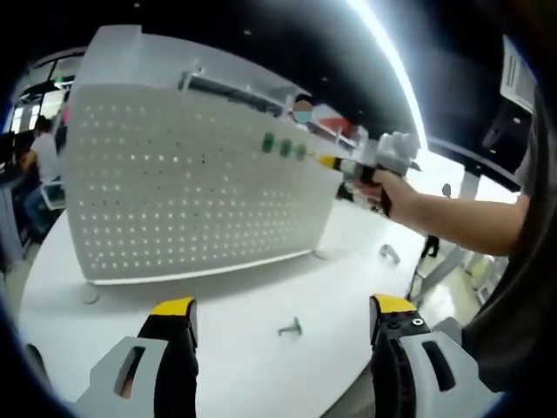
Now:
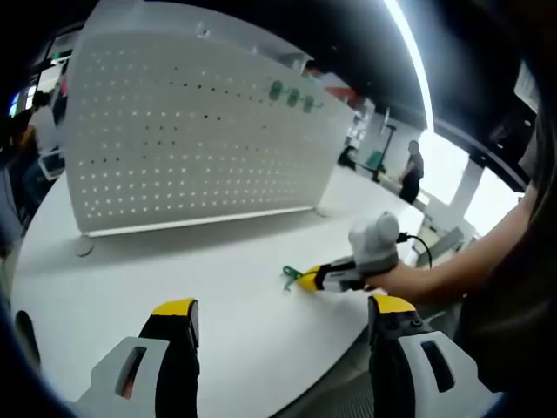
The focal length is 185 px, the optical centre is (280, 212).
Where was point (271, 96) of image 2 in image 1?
[264, 149]
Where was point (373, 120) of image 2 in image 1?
[368, 147]
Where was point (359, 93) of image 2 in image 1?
[351, 122]
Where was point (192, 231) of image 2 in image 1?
[194, 283]
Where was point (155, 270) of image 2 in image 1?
hidden
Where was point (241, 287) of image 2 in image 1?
[244, 338]
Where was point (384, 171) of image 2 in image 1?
hidden
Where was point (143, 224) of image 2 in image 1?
[146, 275]
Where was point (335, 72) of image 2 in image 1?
[327, 103]
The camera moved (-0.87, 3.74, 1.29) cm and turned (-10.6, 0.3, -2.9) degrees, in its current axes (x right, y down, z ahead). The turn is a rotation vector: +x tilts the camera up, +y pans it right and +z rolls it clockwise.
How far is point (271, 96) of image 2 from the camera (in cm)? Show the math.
In image 1: (264, 149)
Lens distortion: too large to triangulate
Depth: about 32.4 cm
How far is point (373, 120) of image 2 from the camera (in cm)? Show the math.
In image 1: (368, 147)
Lens distortion: too large to triangulate
Depth: about 416.7 cm
